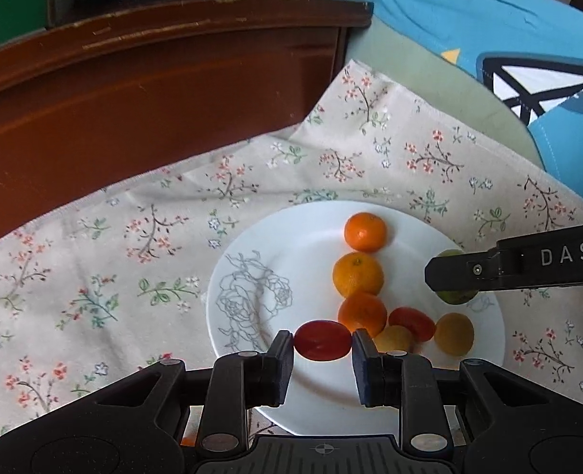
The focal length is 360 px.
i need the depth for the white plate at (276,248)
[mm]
about 265 millimeters
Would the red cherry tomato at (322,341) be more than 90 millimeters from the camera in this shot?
yes
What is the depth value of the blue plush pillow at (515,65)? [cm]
about 22.7 centimeters
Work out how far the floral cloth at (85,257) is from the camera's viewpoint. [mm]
about 249 millimeters
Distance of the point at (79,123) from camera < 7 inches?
no
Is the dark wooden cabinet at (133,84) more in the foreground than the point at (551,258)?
no
